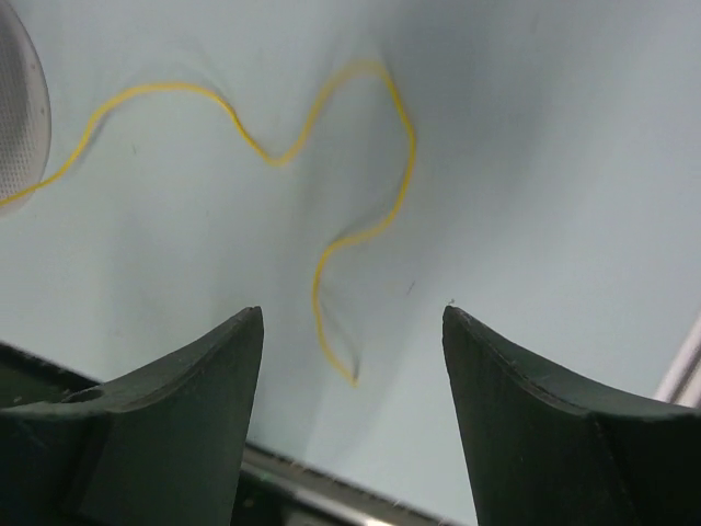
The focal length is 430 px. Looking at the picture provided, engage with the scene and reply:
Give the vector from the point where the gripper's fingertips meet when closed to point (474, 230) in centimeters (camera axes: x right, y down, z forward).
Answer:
(7.7, -3.9, 12.1)

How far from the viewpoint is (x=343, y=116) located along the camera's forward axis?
0.27 meters

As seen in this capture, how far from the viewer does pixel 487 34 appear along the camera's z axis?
9.47 inches

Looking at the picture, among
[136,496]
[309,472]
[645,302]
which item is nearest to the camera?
[136,496]

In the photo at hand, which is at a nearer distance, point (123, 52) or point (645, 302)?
point (645, 302)

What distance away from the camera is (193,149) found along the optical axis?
0.30 meters

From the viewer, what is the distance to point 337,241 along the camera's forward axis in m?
0.29

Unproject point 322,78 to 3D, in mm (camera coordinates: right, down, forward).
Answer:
(-21, -117, 267)

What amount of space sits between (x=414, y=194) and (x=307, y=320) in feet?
0.39

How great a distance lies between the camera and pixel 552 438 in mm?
66

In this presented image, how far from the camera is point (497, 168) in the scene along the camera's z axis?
258 millimetres

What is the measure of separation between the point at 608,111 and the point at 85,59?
34.3 centimetres

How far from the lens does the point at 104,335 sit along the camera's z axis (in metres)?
0.36

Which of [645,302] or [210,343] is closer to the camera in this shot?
[210,343]

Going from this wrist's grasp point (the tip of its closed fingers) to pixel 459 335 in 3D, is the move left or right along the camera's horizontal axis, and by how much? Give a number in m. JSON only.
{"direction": "right", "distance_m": 0.031}

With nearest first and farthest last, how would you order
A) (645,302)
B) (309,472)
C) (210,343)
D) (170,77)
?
(210,343) → (645,302) → (170,77) → (309,472)

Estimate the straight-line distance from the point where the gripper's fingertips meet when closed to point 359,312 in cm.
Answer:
15.5

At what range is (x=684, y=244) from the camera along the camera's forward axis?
247 millimetres

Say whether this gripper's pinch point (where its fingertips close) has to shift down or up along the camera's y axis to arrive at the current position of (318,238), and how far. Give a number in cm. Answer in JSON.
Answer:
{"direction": "up", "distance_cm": 3.6}

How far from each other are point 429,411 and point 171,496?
0.855 ft

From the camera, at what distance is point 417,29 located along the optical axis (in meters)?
0.25

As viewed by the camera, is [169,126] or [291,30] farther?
[169,126]

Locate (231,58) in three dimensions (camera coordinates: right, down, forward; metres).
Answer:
(-0.080, -0.134, 0.276)

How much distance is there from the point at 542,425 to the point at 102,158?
0.35 meters

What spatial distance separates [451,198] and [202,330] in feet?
0.71

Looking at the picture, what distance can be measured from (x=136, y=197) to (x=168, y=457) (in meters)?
0.29

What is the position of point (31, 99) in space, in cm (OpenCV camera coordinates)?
(-24.3, -12.5, 31.8)
